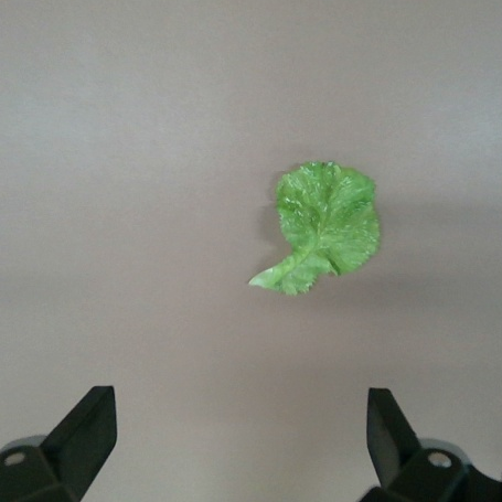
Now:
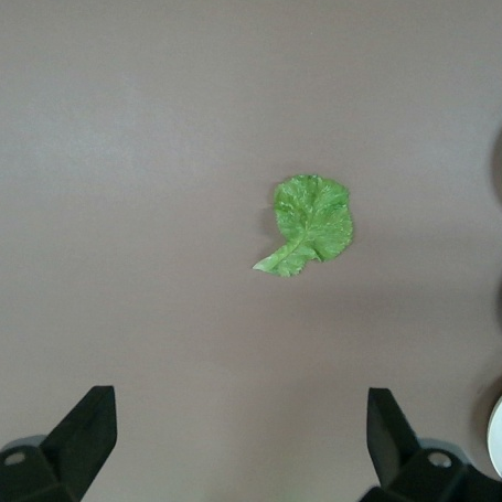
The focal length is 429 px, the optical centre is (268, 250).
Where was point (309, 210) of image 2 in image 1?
[323, 208]
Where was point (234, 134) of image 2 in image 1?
[224, 107]
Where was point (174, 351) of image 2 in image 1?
[152, 386]
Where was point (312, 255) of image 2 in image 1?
[326, 267]
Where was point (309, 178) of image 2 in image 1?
[323, 166]
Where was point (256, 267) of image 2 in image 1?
[253, 282]
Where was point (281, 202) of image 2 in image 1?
[286, 198]
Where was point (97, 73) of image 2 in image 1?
[38, 25]
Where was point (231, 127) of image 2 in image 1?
[219, 98]
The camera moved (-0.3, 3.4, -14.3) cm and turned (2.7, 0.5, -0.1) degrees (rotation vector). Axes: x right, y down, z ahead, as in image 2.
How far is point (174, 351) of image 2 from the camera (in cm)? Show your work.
Same point in image 1: (152, 386)
Lens distortion: small
Without the rotation = (152, 386) rotated by (-2.7, -0.5, 0.1) degrees = (146, 409)
Parallax in y = 409 - 351 = 58 px
Pixels from centre = 409 - 250 = 159 px
Depth = (focal length * move down - pixels from centre * move ahead) / parallax = (429 * 3.4 - 159 * (-14.3)) / 58 = (1458.6 - (-2273.7)) / 58 = 3732.3 / 58 = 64.4 cm
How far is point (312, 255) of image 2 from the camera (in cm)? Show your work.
Same point in image 1: (326, 267)
Lens distortion: small
Without the rotation = (326, 267) rotated by (-2.7, -0.5, 0.1) degrees = (322, 287)
Parallax in y = 287 - 255 = 32 px
Pixels from centre = 287 - 250 = 37 px
Depth = (focal length * move down - pixels from centre * move ahead) / parallax = (429 * 3.4 - 37 * (-14.3)) / 32 = (1458.6 - (-529.1)) / 32 = 1987.7 / 32 = 62.1 cm
